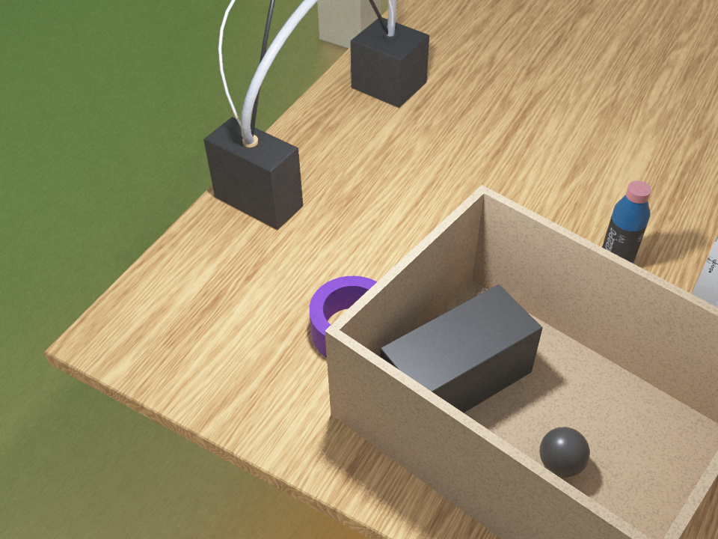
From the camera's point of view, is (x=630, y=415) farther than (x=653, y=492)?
Yes

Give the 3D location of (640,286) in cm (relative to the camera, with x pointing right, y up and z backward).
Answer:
(32.6, -1.9, -96.7)

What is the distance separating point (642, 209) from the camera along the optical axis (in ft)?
3.62

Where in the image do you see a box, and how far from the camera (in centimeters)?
[470, 349], 97.9 centimeters

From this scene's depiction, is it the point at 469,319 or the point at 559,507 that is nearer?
the point at 559,507

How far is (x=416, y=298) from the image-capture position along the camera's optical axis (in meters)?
1.04

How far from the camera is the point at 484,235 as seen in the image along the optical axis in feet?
3.60

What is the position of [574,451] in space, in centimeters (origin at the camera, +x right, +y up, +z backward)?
(24.2, -20.3, -93.7)

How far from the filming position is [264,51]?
111.1 centimetres

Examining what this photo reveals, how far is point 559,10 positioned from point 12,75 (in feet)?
5.72

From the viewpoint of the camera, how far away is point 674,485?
3.165ft

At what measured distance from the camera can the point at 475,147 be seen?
136.9 centimetres

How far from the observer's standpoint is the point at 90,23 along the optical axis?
2770mm

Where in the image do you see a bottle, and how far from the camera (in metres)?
(629,221), 1.113 metres

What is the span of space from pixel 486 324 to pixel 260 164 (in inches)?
15.56

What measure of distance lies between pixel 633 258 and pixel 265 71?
567 mm

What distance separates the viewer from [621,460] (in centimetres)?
98.7

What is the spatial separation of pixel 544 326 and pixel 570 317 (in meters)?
0.05
